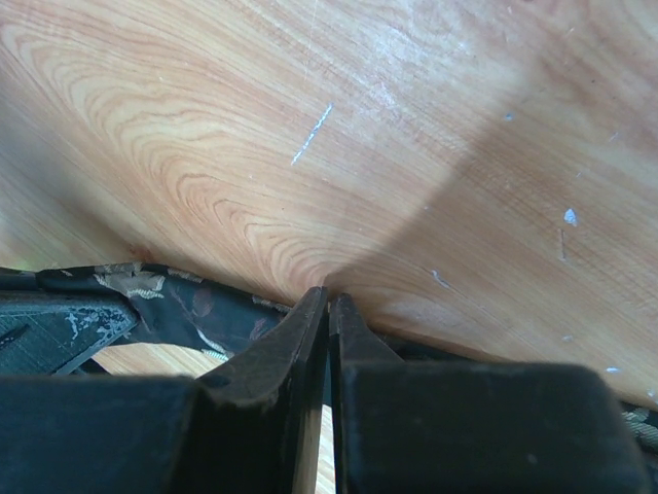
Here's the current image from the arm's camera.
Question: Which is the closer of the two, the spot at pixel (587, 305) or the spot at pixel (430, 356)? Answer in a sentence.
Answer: Of the two, the spot at pixel (587, 305) and the spot at pixel (430, 356), the one nearest the camera is the spot at pixel (587, 305).

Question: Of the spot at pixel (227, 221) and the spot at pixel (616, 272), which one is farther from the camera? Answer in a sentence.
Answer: In terms of distance to the camera, between the spot at pixel (616, 272) and the spot at pixel (227, 221) the larger belongs to the spot at pixel (227, 221).

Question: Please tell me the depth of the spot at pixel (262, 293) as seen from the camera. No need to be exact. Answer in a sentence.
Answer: From where the picture was taken, the spot at pixel (262, 293) is about 7 inches away.

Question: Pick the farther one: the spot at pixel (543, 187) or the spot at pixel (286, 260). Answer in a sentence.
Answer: Of the spot at pixel (543, 187) and the spot at pixel (286, 260), the one with the larger depth is the spot at pixel (286, 260).

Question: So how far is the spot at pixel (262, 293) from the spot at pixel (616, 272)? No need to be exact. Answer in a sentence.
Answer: A straight line from the spot at pixel (262, 293) to the spot at pixel (616, 272) would be 5 inches long.

